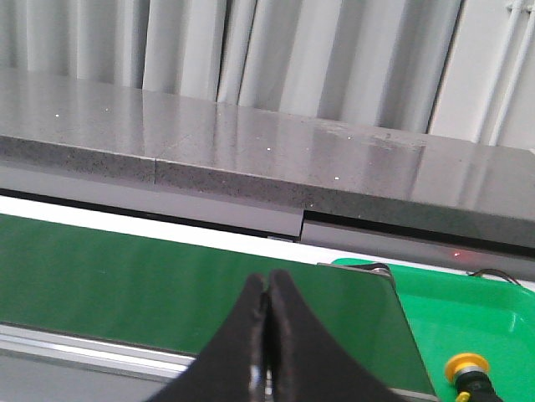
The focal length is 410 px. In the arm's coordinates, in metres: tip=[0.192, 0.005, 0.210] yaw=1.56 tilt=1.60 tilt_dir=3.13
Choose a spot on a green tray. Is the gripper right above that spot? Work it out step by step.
Green tray: at (457, 313)
Spot straight below the gripper: below the picture
Error right in the picture: about 0.242 m
Error up in the picture: about 0.317 m
Picture right, in the arm's axes = (cos(yaw), sin(yaw)) = (cos(1.56), sin(1.56)) = (0.011, 1.000)
Picture up, in the arm's axes = (-sin(yaw), cos(yaw)) = (-1.000, 0.011)
Move = error right * picture right + error up * picture up = 0.242 * (0.011, 1.000) + 0.317 * (-1.000, 0.011) = (-0.314, 0.245) m
Goal = tip + move = (0.192, 0.005) + (-0.314, 0.245) = (-0.122, 0.250) m
Length of the move = sqrt((-0.314)^2 + 0.245^2) = 0.398 m
Lined up (within 0.02 m)? 0.398 >= 0.02, so no
